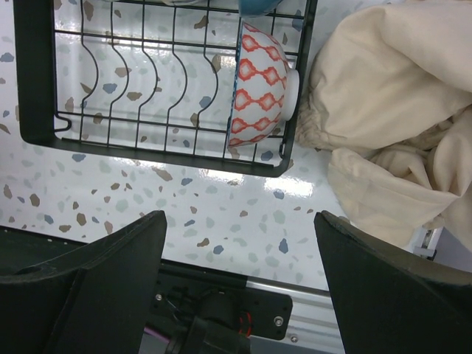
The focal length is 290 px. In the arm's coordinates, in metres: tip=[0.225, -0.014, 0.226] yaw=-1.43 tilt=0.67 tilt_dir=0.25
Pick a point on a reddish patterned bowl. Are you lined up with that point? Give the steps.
Reddish patterned bowl: at (266, 82)
Where the gripper would land if lowered straight down: (254, 160)
Error right in the picture ≈ 0.013 m
Error up in the picture ≈ 0.078 m
Picture right, in the arm's axes = (cos(yaw), sin(yaw)) = (cos(-1.43), sin(-1.43)) = (0.140, -0.990)
Picture up, in the arm's axes = (-sin(yaw), cos(yaw)) = (0.990, 0.140)
Move = error right * picture right + error up * picture up = 0.013 * (0.140, -0.990) + 0.078 * (0.990, 0.140) = (0.079, -0.002) m
Target = tip + move = (0.225, -0.014) + (0.079, -0.002) = (0.304, -0.016) m
Length of the move = sqrt(0.079^2 + (-0.002)^2) = 0.079 m
Lined up (within 0.02 m)? 0.079 >= 0.02, so no
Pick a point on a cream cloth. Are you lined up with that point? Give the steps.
Cream cloth: at (391, 79)
Where the gripper would land if lowered straight down: (254, 160)
Error right in the picture ≈ 0.129 m
Error up in the picture ≈ 0.087 m
Picture right, in the arm's axes = (cos(yaw), sin(yaw)) = (cos(-1.43), sin(-1.43)) = (0.140, -0.990)
Picture up, in the arm's axes = (-sin(yaw), cos(yaw)) = (0.990, 0.140)
Move = error right * picture right + error up * picture up = 0.129 * (0.140, -0.990) + 0.087 * (0.990, 0.140) = (0.104, -0.116) m
Target = tip + move = (0.225, -0.014) + (0.104, -0.116) = (0.329, -0.130) m
Length of the move = sqrt(0.104^2 + (-0.116)^2) = 0.156 m
Lined up (within 0.02 m)? 0.156 >= 0.02, so no
